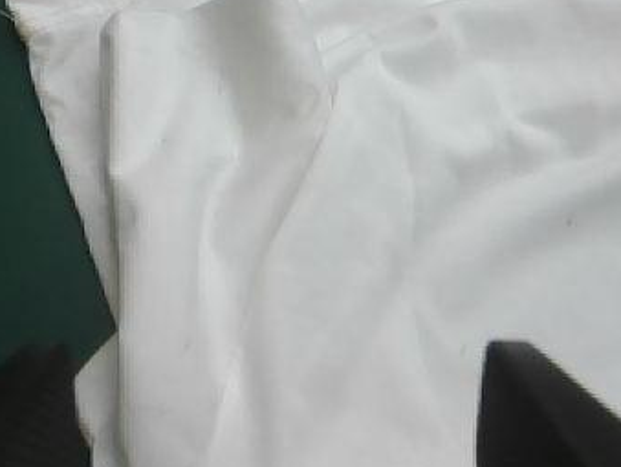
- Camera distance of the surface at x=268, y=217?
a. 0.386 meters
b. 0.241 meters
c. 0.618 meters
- a.
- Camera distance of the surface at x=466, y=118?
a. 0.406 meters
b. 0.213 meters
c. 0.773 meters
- a.
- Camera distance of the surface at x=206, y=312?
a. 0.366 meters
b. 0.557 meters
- a.
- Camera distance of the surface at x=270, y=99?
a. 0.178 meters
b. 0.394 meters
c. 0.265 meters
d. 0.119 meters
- b.
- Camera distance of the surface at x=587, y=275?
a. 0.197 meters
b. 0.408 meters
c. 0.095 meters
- b.
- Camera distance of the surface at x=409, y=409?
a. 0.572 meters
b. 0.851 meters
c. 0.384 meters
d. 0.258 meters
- c.
